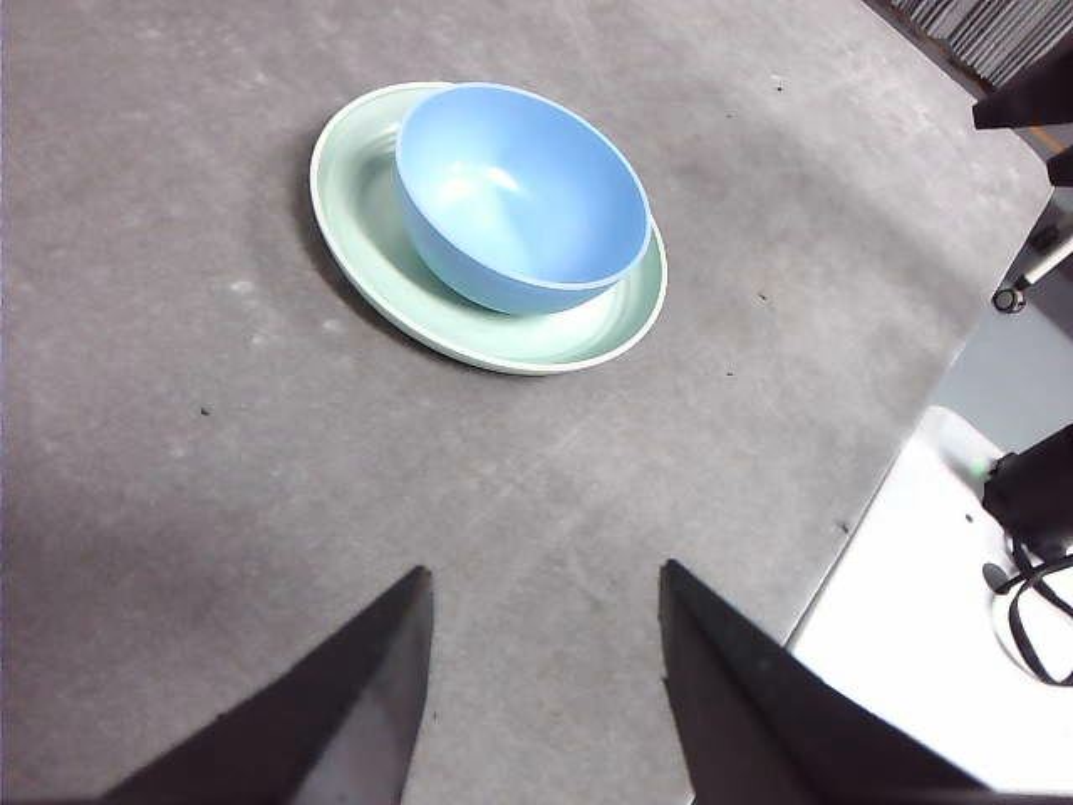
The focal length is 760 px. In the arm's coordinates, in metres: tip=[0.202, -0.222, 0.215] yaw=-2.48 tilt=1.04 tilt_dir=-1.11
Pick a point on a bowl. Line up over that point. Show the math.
Bowl: pixel (522, 192)
Going straight down, the gripper lands at: (373, 804)
Offset right in the picture: about 0.038 m
Offset up in the picture: about 0.321 m
Picture right, in the arm's axes = (cos(yaw), sin(yaw)) = (cos(-2.48), sin(-2.48)) = (-0.789, -0.614)
Picture up, in the arm's axes = (-sin(yaw), cos(yaw)) = (0.614, -0.789)
Move = offset right * picture right + offset up * picture up = 0.038 * (-0.789, -0.614) + 0.321 * (0.614, -0.789) = (0.167, -0.277) m
Goal = tip + move = (0.202, -0.222) + (0.167, -0.277) = (0.369, -0.499) m
Length of the move = sqrt(0.167^2 + (-0.277)^2) = 0.323 m
Lined up to begin with (within 0.02 m)? 0.323 >= 0.02, so no
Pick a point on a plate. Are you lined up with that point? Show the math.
Plate: pixel (361, 186)
Going straight down, the gripper lands at: (373, 804)
Offset right in the picture: about -0.051 m
Offset up in the picture: about 0.292 m
Picture right, in the arm's axes = (cos(yaw), sin(yaw)) = (cos(-2.48), sin(-2.48)) = (-0.789, -0.614)
Picture up, in the arm's axes = (-sin(yaw), cos(yaw)) = (0.614, -0.789)
Move = offset right * picture right + offset up * picture up = -0.051 * (-0.789, -0.614) + 0.292 * (0.614, -0.789) = (0.220, -0.199) m
Goal = tip + move = (0.202, -0.222) + (0.220, -0.199) = (0.422, -0.421) m
Length of the move = sqrt(0.220^2 + (-0.199)^2) = 0.297 m
Lined up (within 0.02 m)? 0.297 >= 0.02, so no
